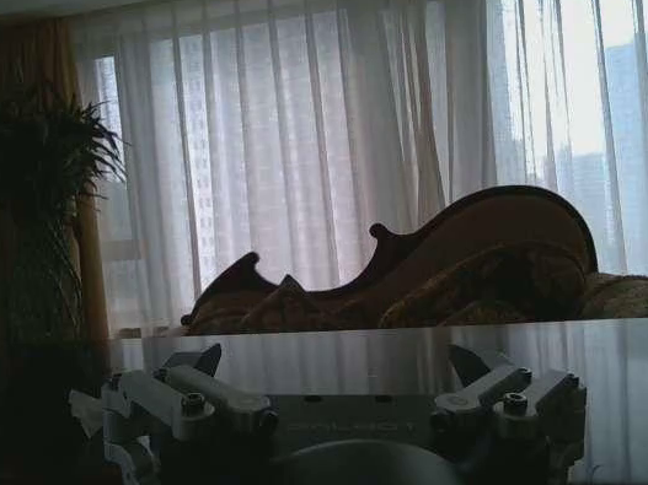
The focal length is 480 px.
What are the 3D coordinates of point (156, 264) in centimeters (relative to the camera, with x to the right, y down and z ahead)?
(-96.4, 12.7, 273.5)

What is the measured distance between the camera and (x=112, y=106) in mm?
2753

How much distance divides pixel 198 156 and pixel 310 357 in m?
2.267

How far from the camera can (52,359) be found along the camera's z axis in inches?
27.51

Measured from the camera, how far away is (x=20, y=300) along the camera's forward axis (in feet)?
6.713

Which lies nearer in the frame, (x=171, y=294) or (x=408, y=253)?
(x=408, y=253)

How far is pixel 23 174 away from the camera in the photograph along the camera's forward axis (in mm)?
1955

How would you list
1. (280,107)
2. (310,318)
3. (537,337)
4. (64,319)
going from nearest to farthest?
(537,337), (310,318), (64,319), (280,107)

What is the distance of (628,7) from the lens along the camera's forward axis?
228.7cm

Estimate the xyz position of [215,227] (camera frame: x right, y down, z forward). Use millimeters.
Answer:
(-604, -83, 2664)

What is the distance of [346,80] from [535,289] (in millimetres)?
1507

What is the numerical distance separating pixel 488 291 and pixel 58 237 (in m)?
1.794

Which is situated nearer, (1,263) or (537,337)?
(537,337)

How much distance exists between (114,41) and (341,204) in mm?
1638

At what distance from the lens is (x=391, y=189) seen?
250.0cm

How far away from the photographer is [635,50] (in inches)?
89.94

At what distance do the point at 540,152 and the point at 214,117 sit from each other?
1718 mm

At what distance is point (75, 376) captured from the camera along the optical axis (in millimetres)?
606

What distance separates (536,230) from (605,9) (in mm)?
1348

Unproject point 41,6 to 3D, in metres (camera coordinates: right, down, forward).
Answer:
(-1.499, -1.254, 2.477)

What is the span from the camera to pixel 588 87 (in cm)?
233.3

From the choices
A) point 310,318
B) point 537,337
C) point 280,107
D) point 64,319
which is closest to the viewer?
point 537,337

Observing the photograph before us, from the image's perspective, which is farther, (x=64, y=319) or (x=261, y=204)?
(x=261, y=204)
